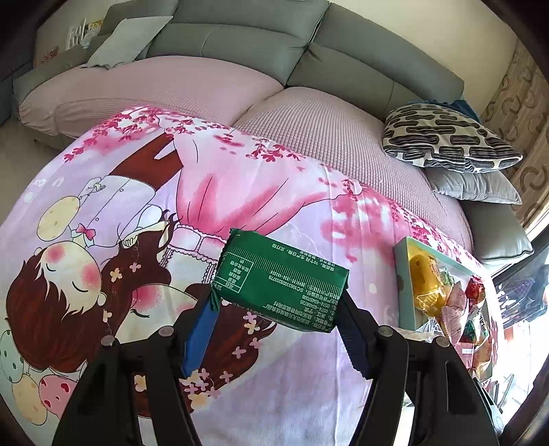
The actual distance between the surface at (121, 258) and the surface at (166, 347) is close to six inches.
The actual distance between the surface at (362, 151) and the surface at (325, 205) is close to nine inches.
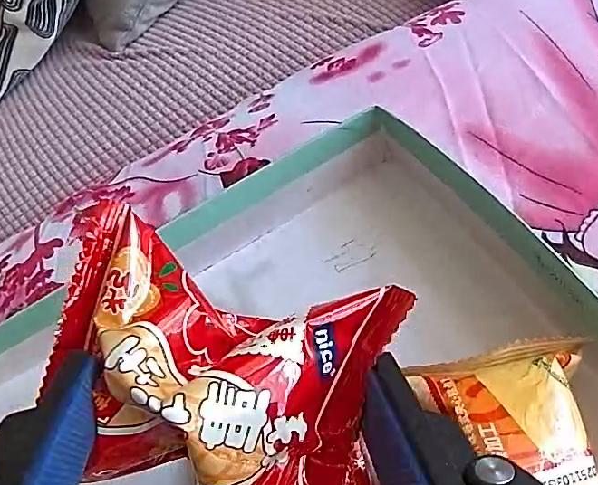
The actual distance between the surface at (525, 394) and the surface at (533, 166) is close to five inches.
The actual distance between the surface at (58, 270) and the surface at (50, 32) is close to nine inches.
